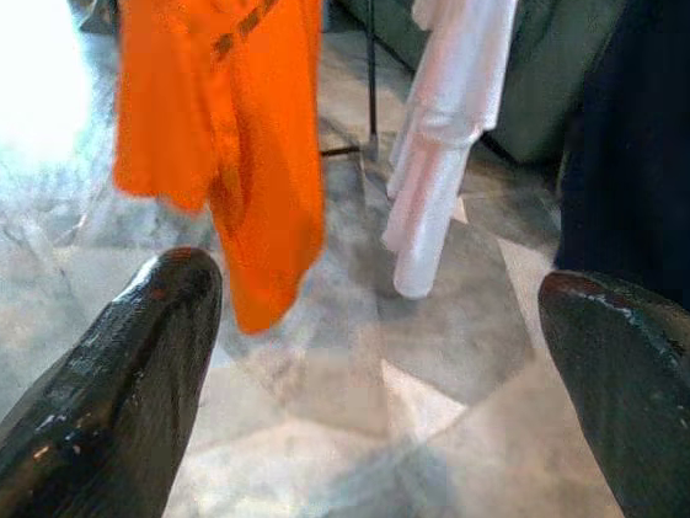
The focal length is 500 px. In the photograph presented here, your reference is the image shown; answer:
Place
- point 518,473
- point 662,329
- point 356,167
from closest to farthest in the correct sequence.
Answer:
1. point 662,329
2. point 518,473
3. point 356,167

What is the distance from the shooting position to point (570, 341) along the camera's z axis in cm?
9.0

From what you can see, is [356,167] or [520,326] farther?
[356,167]

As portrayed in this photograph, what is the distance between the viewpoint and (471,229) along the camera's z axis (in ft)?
3.851

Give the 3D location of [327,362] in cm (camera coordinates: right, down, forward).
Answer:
(-3.1, 18.3, 88.7)

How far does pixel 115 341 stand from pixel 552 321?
0.080 m

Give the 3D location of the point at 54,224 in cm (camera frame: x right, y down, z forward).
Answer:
(-61.1, -7.3, 103.9)

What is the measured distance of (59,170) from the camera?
45.63 inches

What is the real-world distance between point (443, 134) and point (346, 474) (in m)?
0.527

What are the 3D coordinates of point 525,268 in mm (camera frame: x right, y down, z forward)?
(406, 21, 1104)

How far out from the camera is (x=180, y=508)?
0.706 meters

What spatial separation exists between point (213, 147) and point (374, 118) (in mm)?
860

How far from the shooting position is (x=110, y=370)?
2.41 inches

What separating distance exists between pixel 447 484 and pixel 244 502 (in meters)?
0.309

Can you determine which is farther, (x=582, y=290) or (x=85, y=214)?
(x=85, y=214)

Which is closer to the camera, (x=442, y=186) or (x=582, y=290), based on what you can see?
(x=582, y=290)

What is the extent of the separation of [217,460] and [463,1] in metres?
0.720

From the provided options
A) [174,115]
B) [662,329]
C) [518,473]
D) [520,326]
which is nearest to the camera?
[662,329]

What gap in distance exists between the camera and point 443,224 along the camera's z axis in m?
0.812

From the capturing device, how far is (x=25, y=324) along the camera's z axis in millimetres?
875

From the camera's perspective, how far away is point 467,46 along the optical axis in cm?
60.0

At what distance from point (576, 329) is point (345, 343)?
84.4 centimetres

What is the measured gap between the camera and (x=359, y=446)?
2.606 ft
